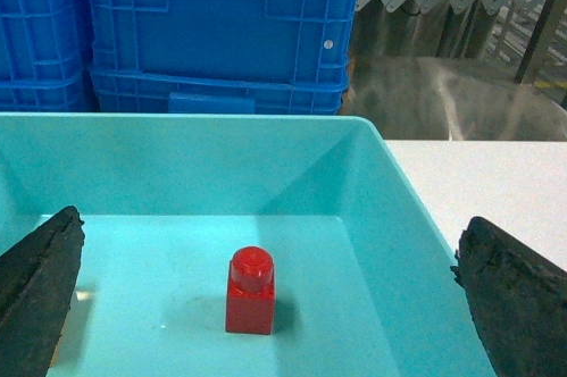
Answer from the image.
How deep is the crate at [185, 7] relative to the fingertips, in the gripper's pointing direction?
42.0 cm
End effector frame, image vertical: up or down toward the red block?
Down
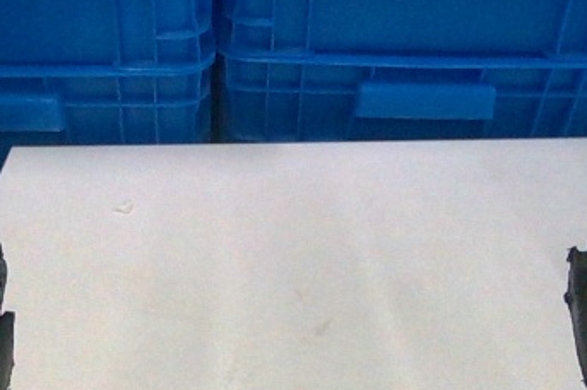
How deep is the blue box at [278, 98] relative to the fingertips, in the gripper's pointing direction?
38.6 cm
